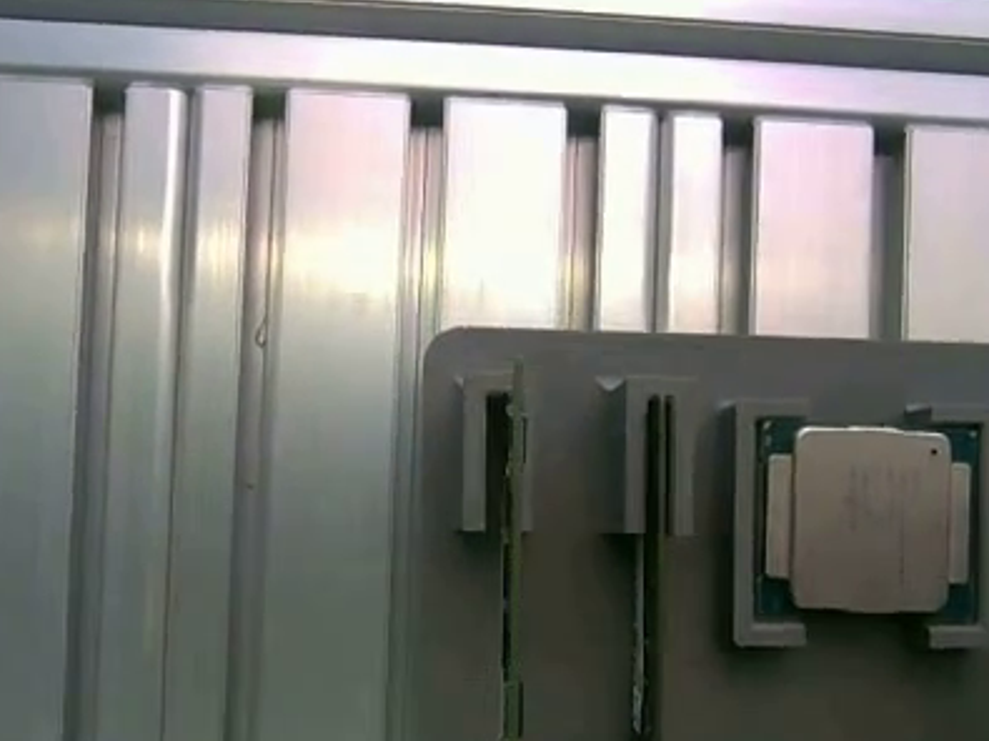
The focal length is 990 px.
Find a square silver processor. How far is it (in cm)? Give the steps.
Position in the image: (872, 486)
Edges: (871, 429), (871, 612)
Apparent size = 612 - 429 = 183 px
Physical size ≈ 4.3 cm
Distance = focal length × physical size / apparent size = 990 × 4.3 / 183 = 23.3 cm
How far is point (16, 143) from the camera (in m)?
0.24
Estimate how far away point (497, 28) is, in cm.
25.2
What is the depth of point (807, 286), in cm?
25.1
